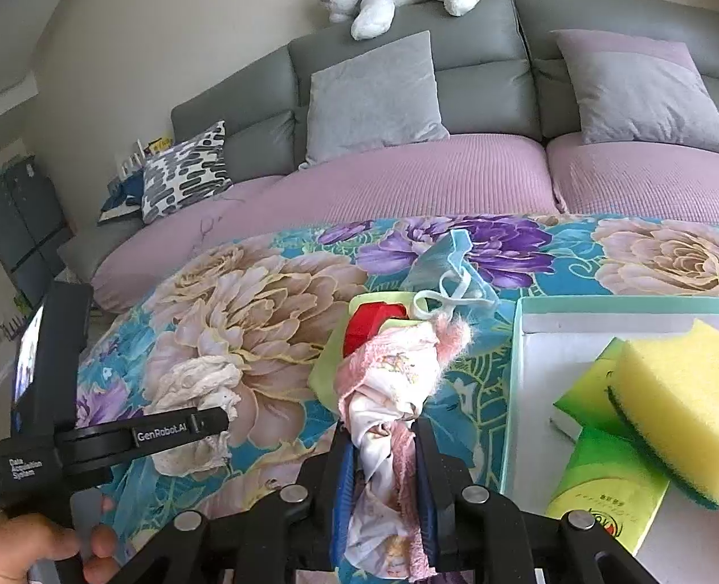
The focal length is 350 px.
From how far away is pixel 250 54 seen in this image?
127.0 centimetres

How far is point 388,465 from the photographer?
90 mm

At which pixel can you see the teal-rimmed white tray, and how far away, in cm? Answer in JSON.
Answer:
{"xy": [516, 389], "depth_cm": 16.4}

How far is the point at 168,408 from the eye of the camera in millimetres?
215

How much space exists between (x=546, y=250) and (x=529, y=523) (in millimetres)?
285

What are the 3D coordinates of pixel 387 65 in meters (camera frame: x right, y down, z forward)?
(0.067, -0.636, 0.825)

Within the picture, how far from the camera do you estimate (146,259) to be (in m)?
0.91

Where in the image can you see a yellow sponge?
(692, 406)

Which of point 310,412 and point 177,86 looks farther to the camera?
point 177,86

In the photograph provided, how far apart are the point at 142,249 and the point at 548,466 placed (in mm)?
1167

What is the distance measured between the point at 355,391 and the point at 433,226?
12.83 inches

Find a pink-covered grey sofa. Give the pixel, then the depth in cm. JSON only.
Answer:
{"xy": [430, 178], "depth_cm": 54.9}

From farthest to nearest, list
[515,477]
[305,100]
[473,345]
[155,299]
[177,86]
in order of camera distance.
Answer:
[177,86] > [305,100] > [155,299] > [473,345] > [515,477]

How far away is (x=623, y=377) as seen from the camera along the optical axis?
10.7cm

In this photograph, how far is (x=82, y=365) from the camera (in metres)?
0.40

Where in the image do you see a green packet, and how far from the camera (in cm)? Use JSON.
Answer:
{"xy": [607, 480], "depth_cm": 9.4}

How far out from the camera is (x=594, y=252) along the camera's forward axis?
270 millimetres

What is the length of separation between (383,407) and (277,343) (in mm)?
209

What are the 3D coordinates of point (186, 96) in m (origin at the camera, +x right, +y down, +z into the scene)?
(-0.902, -1.047, 1.464)

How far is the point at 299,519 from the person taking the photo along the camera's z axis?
0.215 feet

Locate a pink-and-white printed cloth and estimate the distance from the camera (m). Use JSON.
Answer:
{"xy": [389, 372], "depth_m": 0.106}
